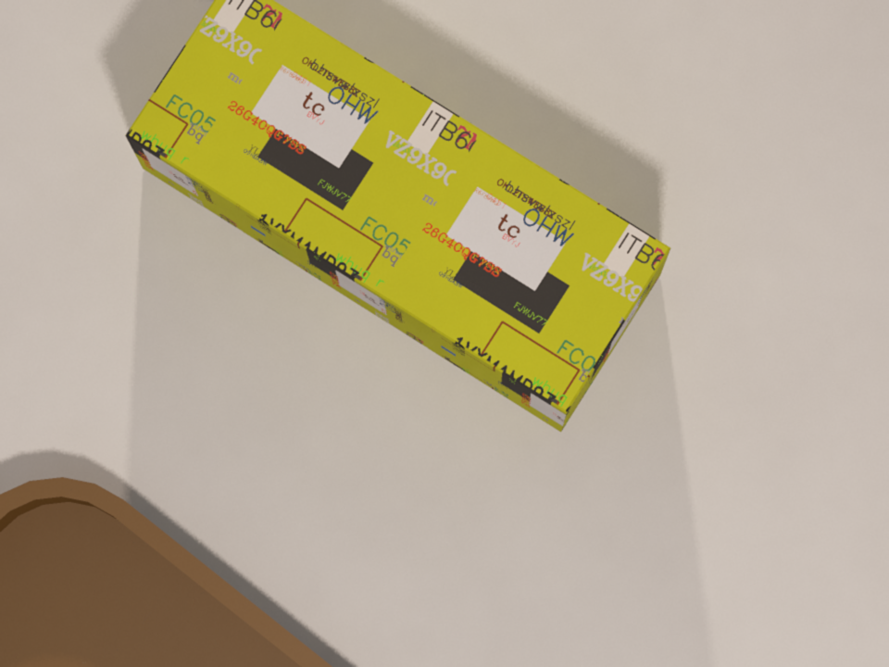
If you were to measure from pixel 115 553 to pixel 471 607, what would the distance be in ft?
0.462

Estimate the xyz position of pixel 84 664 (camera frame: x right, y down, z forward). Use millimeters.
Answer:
(-140, 129, 1299)

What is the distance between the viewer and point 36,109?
133.1cm

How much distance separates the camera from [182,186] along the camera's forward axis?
1.302 metres

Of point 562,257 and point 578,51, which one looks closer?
point 562,257

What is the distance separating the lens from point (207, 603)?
1.302 meters

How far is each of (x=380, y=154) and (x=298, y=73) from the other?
4.4 centimetres

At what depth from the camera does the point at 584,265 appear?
1250 millimetres

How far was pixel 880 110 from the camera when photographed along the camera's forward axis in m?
1.329

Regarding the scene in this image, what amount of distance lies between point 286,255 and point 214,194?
57 mm

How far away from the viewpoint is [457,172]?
1.255m

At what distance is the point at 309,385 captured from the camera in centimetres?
131.6

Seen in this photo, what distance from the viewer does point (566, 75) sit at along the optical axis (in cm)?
133.2

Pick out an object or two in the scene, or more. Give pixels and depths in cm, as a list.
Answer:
- box (397,204): 125.4 cm

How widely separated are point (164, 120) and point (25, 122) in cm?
9.5

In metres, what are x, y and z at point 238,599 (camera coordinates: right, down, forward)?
(-0.079, 0.102, 1.277)

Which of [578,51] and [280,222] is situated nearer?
[280,222]
